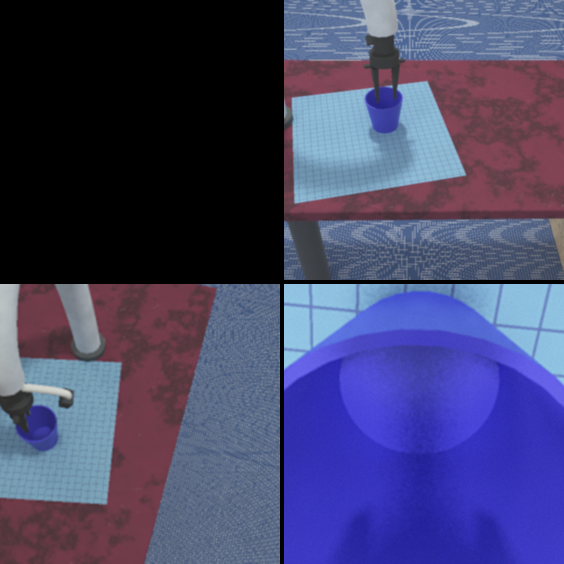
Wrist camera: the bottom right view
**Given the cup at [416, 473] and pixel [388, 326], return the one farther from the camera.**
cup at [416, 473]

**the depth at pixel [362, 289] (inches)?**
7.1

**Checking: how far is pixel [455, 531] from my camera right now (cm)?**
16.9

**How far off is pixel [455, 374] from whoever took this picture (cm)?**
19.0

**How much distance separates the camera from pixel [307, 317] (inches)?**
7.3

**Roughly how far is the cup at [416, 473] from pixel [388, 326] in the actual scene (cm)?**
9.9

